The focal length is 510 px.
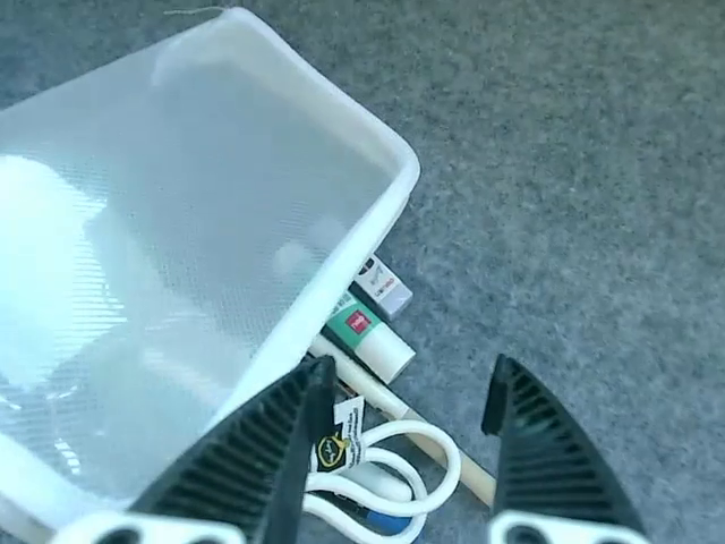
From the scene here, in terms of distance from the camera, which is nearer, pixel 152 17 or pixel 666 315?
pixel 666 315

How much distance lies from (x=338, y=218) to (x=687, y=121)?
0.665ft

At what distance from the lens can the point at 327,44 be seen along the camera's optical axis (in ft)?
0.989

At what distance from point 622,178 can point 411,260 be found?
12.1cm

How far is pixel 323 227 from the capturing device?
0.233m

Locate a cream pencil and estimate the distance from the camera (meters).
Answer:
[470, 474], 0.223 meters

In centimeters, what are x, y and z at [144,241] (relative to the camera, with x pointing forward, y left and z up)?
(21.2, 9.6, 1.3)

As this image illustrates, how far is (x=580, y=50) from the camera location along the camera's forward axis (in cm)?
29.7

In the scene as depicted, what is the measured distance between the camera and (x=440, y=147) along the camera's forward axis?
28.0cm

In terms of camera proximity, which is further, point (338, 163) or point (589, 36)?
point (589, 36)

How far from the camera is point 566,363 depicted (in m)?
0.244

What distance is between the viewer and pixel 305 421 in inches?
4.17

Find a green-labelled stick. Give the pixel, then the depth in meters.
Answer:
[365,331], 0.233 meters

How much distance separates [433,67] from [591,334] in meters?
0.172

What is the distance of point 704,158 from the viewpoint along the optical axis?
0.902ft

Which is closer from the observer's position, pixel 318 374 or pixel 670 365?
pixel 318 374

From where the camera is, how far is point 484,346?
0.811ft

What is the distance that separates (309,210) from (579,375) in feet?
0.487

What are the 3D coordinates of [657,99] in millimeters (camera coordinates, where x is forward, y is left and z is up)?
(287, -158, 97)
